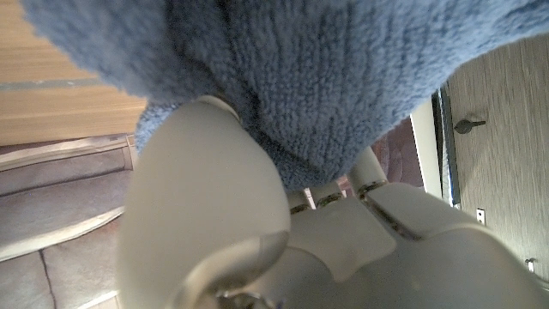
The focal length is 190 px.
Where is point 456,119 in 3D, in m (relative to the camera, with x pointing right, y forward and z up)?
(1.412, 1.451, 0.284)

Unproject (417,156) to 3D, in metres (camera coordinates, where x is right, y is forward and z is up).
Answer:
(0.467, 0.610, 0.011)

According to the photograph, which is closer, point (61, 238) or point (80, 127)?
point (80, 127)

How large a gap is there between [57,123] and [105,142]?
14.0cm

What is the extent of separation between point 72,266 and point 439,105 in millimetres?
2222

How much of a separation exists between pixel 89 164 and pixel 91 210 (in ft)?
0.325

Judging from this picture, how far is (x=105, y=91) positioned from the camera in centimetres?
23.8

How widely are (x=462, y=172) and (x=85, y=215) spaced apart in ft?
7.091

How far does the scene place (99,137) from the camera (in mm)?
451

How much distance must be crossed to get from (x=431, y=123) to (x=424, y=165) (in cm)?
33.1

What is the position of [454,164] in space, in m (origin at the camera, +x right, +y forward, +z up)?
(1.451, 1.513, -0.029)

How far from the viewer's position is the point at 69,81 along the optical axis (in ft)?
0.671

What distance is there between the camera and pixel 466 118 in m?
1.383

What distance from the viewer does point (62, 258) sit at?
1.384 ft

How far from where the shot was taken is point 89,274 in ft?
1.434

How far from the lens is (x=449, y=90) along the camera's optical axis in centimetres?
147.5

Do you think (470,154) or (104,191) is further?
(470,154)

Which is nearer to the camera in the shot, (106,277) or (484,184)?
(106,277)

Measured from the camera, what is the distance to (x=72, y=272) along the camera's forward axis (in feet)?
1.400

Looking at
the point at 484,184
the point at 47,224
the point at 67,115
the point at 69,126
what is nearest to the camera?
the point at 67,115

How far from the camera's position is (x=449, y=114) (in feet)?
4.904

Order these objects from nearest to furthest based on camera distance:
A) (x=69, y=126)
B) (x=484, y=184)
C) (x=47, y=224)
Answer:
(x=69, y=126)
(x=47, y=224)
(x=484, y=184)

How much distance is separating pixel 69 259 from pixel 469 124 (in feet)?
7.001
